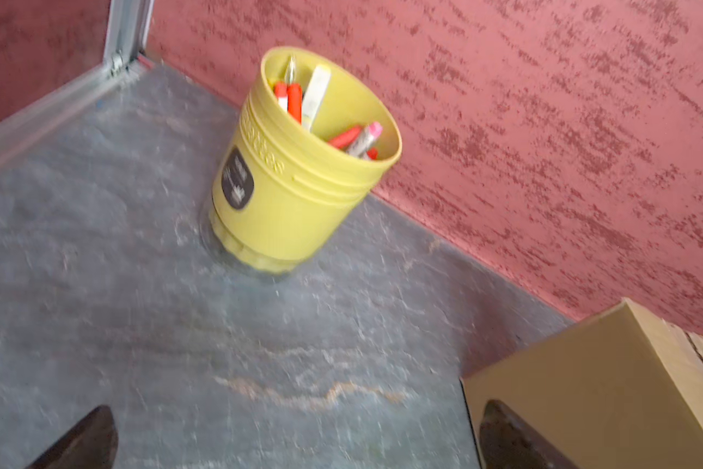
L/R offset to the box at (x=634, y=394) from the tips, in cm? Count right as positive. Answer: 22.7
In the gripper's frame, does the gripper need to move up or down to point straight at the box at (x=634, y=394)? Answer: down
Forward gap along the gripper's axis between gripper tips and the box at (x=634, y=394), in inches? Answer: 4.1
